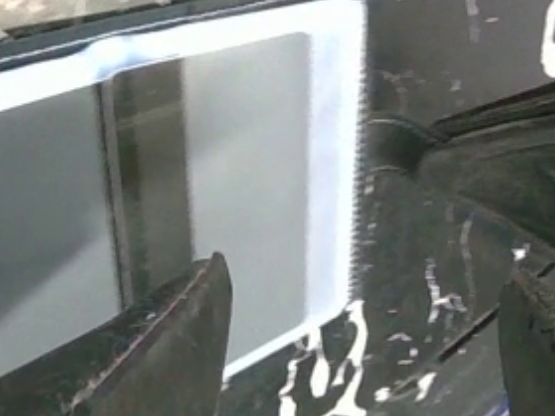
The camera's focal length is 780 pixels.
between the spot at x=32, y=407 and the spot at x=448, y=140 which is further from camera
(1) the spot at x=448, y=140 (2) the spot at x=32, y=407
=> 1
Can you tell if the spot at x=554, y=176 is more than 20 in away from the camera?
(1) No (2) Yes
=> 1
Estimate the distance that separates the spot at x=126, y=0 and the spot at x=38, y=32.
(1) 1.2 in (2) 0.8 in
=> 2
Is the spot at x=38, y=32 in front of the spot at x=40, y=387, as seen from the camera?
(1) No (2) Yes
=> 1
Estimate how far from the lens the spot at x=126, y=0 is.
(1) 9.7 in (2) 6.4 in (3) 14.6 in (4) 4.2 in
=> 2
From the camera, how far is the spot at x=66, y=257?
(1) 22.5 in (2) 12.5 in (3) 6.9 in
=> 3
